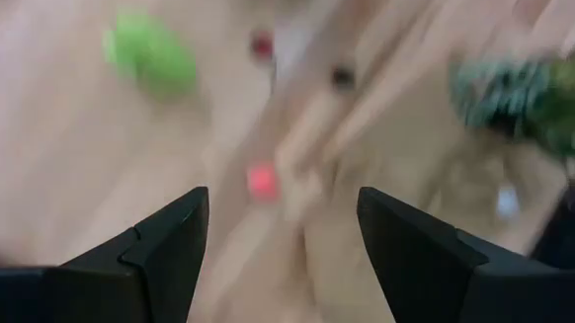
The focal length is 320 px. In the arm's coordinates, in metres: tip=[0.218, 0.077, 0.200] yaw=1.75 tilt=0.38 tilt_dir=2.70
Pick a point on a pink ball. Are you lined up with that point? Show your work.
Pink ball: at (262, 173)
Going straight down, the gripper lands at: (222, 159)
Gap right in the picture ≈ 0.040 m
Gap up in the picture ≈ -0.015 m
Picture right, in the arm's axes = (cos(yaw), sin(yaw)) = (cos(1.75), sin(1.75)) = (-0.178, 0.984)
Picture up, in the arm's axes = (-sin(yaw), cos(yaw)) = (-0.984, -0.178)
Move = gap right × picture right + gap up × picture up = 0.040 × (-0.178, 0.984) + (-0.015) × (-0.984, -0.178) = (0.008, 0.042) m
Goal = tip + move = (0.218, 0.077) + (0.008, 0.042) = (0.226, 0.119) m
Length of the move = √(0.008² + 0.042²) = 0.043 m
Lined up (within 0.02 m)? 0.043 ≥ 0.02, so no
